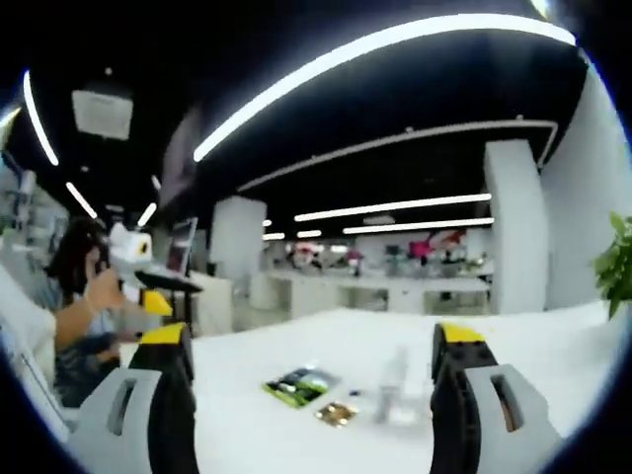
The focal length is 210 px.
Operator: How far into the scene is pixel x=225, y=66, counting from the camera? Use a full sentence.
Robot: From where the picture was taken, pixel x=225, y=66 is about 142 cm away.
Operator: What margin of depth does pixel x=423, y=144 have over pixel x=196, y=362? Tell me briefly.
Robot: Depth-wise, pixel x=423, y=144 exceeds pixel x=196, y=362 by 231 cm.
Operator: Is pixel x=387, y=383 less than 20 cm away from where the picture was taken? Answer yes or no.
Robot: no
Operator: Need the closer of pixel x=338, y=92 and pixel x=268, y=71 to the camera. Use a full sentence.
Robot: Pixel x=338, y=92 and pixel x=268, y=71 differ in depth, and the closer of them is pixel x=268, y=71.
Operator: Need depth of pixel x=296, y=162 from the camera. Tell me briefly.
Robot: The depth at pixel x=296, y=162 is 348 cm.
